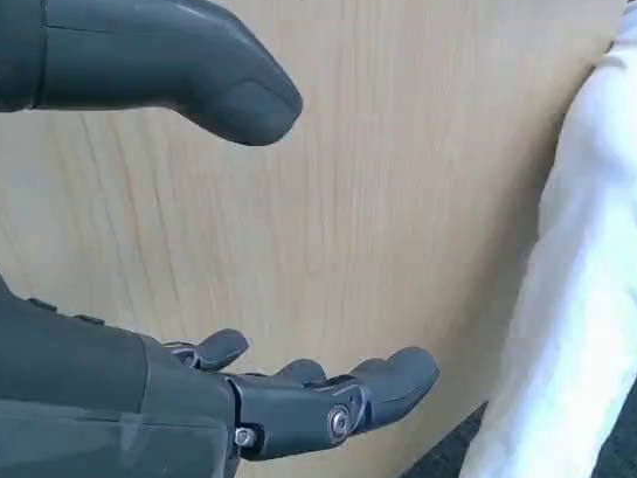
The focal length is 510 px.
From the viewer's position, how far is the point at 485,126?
17.10 inches

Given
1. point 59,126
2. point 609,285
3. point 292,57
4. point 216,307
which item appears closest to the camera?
point 59,126

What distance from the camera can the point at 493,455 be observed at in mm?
508

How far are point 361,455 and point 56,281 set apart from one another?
1.601 ft

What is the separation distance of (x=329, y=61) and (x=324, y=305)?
0.198 m

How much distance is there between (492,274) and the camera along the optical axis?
59.1 centimetres

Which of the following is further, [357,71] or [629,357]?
[629,357]

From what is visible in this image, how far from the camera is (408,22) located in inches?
12.69

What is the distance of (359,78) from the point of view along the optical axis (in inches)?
12.56

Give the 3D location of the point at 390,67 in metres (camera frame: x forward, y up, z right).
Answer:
(0.332, 0.113, 0.048)

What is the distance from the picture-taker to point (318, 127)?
318 millimetres

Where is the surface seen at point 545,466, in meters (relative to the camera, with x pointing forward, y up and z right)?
(0.482, -0.214, 0.212)

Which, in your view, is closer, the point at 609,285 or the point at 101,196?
the point at 101,196

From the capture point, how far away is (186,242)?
0.295 meters

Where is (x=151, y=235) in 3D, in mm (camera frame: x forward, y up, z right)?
(277, 2, -93)

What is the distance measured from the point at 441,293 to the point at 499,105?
7.91 inches

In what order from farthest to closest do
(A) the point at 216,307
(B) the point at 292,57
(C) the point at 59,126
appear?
(A) the point at 216,307
(B) the point at 292,57
(C) the point at 59,126

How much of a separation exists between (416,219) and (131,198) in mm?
254

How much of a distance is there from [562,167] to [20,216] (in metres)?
0.448

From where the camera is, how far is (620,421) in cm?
84.3

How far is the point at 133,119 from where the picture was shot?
0.239 meters

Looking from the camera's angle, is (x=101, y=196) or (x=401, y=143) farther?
(x=401, y=143)

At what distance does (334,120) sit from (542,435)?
1.184 feet
